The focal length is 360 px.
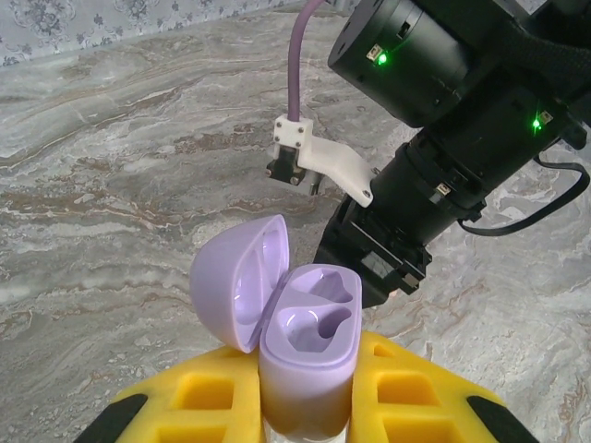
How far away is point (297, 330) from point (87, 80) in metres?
0.446

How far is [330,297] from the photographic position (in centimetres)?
9.8

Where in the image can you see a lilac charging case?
(308, 346)

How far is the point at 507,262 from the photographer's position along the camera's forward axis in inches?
15.02

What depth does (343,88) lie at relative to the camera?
520 millimetres

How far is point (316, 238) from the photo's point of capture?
0.344 meters

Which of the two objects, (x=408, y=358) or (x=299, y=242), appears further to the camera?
(x=299, y=242)

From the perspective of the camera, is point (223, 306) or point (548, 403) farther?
point (548, 403)

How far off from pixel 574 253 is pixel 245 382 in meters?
0.478

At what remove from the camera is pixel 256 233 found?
83mm

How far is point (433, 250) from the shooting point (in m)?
0.368

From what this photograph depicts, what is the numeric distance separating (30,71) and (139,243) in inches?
10.40

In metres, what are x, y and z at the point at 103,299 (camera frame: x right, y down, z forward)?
(-0.145, 0.057, 0.265)

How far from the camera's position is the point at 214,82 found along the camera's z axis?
0.460 m

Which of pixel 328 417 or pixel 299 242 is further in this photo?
pixel 299 242

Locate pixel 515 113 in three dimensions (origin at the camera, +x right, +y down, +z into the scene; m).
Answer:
(0.104, -0.052, 0.173)

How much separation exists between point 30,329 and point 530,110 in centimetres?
32.5

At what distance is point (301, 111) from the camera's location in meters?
0.464
